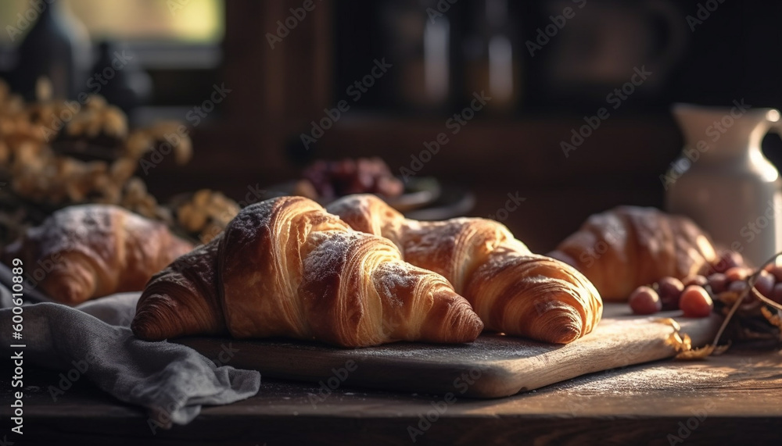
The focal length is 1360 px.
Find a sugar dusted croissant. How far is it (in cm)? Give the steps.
Position in the image: (303, 284)
Opposite edges: (156, 278), (469, 306)
Size in pixels = sqrt((469 - 156)^2 + (306 - 278)^2) = 314 px
Real size ≈ 16.2 cm
Distance from the camera = focal length * real size / size in pixels = 1360 * 16.2 / 314 = 70.2 cm
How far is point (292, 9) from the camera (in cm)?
135.7
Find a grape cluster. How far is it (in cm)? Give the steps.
Position in the image: (353, 178)
Opposite edges: (303, 175), (401, 182)
Size in pixels = sqrt((401 - 303)^2 + (182 - 175)^2) = 98 px
Real size ≈ 7.4 cm
Distance from the camera = focal length * real size / size in pixels = 1360 * 7.4 / 98 = 102.7 cm
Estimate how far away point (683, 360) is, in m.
0.73
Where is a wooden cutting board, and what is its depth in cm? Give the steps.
Position in the image: (464, 362)
Opposite edges: (182, 343), (714, 335)
Size in pixels = sqrt((714 - 182)^2 + (343 - 335)^2) = 532 px
Real size ≈ 27.0 cm
Distance from the camera = focal length * real size / size in pixels = 1360 * 27.0 / 532 = 69.0 cm
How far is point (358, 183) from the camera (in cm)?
101.1
